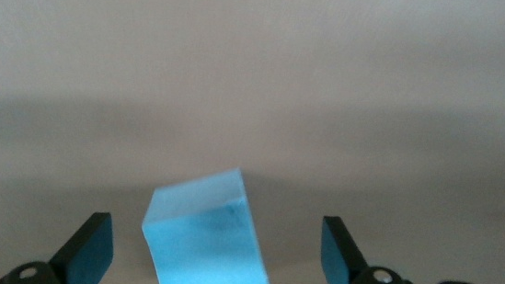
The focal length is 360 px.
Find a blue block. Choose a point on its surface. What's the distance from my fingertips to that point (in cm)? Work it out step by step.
Where the fingertips would meet: at (217, 236), depth ≈ 16.4 cm
Blue block: at (205, 245), depth ≈ 18.4 cm
Ahead = object depth - fingertip depth = 18.4 - 16.4 = 2.0 cm
Right of the fingertips ≈ -0.8 cm
Down from the fingertips ≈ 1.2 cm
Straight-line distance = √(ahead² + right² + down²) = √(2.0² + (-0.8)² + 1.2²) = 2.5 cm
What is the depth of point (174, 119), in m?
0.24
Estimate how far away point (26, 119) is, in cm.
23.3
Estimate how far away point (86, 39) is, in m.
0.23
